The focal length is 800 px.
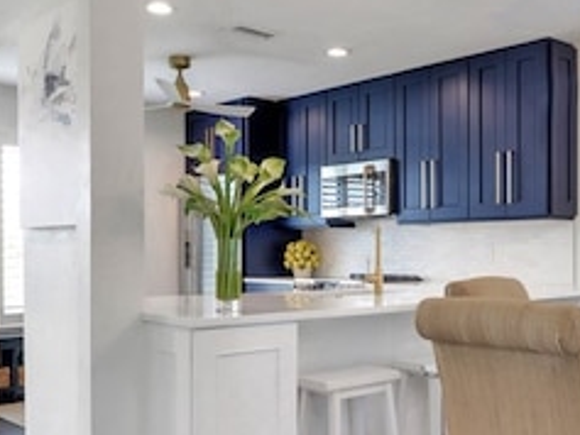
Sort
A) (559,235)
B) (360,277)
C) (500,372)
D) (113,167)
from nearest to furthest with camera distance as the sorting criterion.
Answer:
(500,372)
(113,167)
(559,235)
(360,277)

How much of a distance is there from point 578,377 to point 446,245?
405cm

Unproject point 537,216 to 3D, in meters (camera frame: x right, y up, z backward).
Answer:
(1.52, 0.00, -4.79)

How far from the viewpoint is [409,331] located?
3.84 m

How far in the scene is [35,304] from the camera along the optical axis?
3529 millimetres

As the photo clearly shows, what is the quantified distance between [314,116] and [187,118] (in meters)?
1.36

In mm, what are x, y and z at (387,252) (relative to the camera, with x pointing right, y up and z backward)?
(768, -284, -6143)

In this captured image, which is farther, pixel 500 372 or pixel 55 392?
pixel 55 392

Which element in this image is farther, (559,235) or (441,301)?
(559,235)

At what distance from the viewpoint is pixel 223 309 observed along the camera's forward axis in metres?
3.13

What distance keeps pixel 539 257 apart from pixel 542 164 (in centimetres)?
64

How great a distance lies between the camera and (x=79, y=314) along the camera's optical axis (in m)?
2.86

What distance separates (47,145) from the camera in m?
3.32

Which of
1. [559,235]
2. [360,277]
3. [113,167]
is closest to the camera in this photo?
[113,167]

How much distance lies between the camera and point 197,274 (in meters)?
7.08

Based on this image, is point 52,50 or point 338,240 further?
point 338,240

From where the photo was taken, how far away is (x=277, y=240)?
704 centimetres

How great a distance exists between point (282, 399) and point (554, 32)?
2975 millimetres

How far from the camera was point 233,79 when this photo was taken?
240 inches

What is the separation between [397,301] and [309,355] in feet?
1.59

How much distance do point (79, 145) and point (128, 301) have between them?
1.90 feet

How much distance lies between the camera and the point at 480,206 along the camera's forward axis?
5082mm

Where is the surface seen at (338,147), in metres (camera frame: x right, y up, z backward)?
(0.39, 0.52, -6.22)
